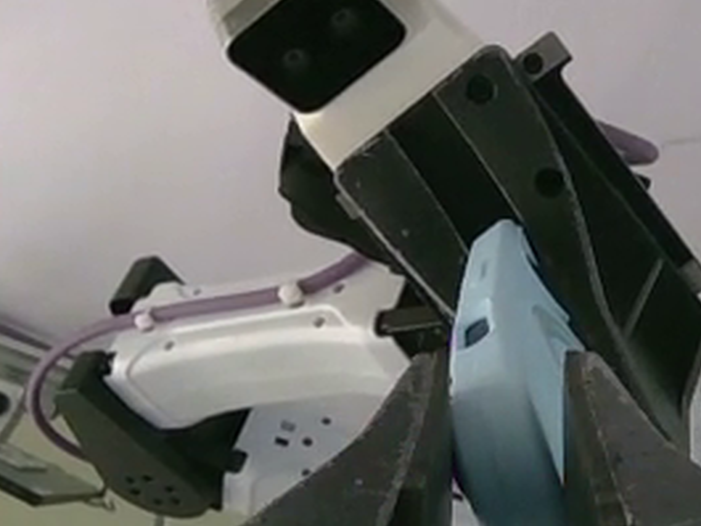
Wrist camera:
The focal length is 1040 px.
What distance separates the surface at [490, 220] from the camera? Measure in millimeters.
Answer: Approx. 279 mm
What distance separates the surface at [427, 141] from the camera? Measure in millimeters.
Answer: Approx. 287 mm
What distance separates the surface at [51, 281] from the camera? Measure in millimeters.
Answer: Approx. 973 mm
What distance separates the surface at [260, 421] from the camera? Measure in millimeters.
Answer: Approx. 590 mm
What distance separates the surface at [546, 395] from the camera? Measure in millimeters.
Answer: Approx. 158 mm
